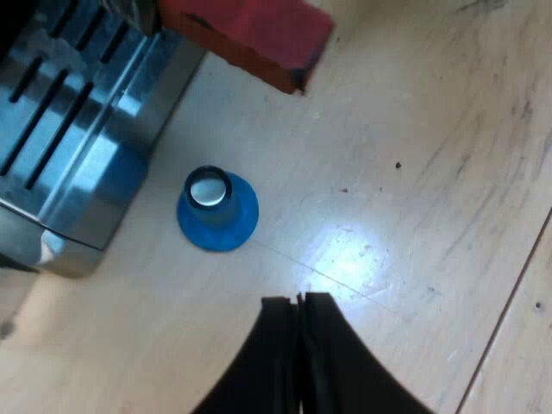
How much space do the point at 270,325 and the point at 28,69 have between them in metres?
0.251

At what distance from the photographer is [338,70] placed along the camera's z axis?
351mm

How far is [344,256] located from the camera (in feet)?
1.091

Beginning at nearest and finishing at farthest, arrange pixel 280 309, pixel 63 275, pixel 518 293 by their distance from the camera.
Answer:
pixel 280 309 < pixel 63 275 < pixel 518 293

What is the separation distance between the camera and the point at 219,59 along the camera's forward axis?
349 mm

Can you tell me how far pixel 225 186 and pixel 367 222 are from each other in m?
0.110

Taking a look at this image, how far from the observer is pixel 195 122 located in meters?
0.343

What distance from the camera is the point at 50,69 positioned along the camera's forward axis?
28.6cm

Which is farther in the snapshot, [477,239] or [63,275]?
[477,239]

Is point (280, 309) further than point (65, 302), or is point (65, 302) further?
point (65, 302)

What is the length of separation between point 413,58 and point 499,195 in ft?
0.353

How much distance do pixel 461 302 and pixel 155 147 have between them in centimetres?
21.8

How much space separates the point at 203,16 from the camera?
5.72 inches

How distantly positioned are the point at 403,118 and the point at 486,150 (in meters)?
0.058

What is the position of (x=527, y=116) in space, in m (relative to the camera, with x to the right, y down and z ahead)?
(0.162, -0.069, 0.350)

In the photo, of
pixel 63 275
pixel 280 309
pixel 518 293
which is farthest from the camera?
pixel 518 293

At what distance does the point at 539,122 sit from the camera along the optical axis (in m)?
0.350

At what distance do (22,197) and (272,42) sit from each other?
189 mm

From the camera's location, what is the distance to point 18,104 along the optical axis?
0.282m

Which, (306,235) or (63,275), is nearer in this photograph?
(63,275)

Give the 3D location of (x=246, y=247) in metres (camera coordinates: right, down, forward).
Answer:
(-0.023, 0.017, 0.332)

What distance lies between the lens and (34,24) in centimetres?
28.9

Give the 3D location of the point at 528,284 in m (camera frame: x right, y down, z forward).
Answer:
(0.155, 0.040, 0.332)
